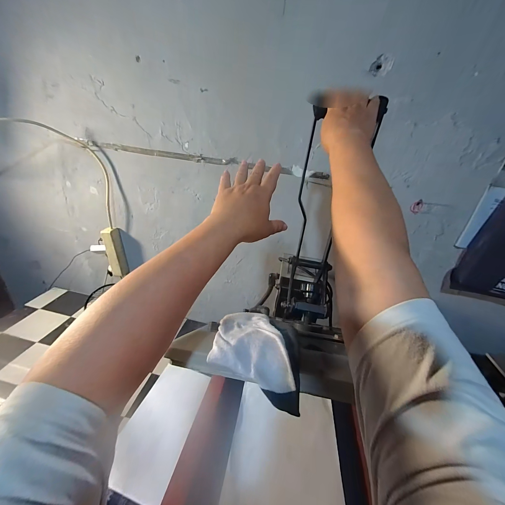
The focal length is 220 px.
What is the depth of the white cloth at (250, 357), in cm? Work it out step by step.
Edge pixels: (206, 359), (289, 359)
Actual span ≈ 11.5 cm
Apparent span = 289 - 206 = 83 px
Depth = focal length · actual span / apparent span = 220 · 11.5 / 83 = 30.5 cm
